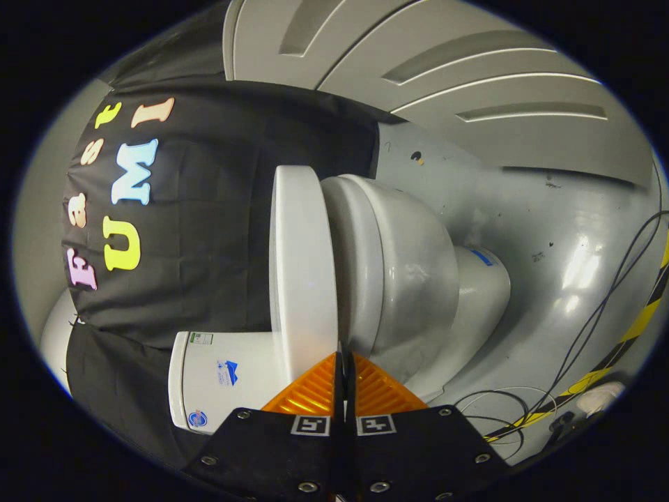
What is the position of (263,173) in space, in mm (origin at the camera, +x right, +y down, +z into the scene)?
(-323, -403, 945)

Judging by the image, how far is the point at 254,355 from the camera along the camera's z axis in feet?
1.63

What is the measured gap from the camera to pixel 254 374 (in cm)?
43.7

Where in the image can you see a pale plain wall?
(40, 237)

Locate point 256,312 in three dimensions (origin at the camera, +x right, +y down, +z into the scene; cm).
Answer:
(-39.8, 35.2, 107.2)

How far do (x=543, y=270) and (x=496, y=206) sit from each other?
0.22 m

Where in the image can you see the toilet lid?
(302, 272)

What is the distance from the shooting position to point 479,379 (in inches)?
15.19

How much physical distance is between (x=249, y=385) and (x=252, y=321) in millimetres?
715

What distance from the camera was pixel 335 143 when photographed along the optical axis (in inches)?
39.21

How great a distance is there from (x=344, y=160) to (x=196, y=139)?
745mm

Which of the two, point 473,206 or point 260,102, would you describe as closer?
point 473,206

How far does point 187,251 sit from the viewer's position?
92.8 cm

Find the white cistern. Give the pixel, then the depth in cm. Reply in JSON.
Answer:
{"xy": [224, 376], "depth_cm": 40.7}

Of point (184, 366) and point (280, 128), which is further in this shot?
point (280, 128)

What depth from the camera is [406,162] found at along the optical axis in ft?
2.71

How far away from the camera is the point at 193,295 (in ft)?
3.20

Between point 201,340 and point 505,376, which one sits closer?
point 505,376

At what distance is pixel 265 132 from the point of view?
0.90m

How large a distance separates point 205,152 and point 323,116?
591mm

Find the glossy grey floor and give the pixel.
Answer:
(558, 230)
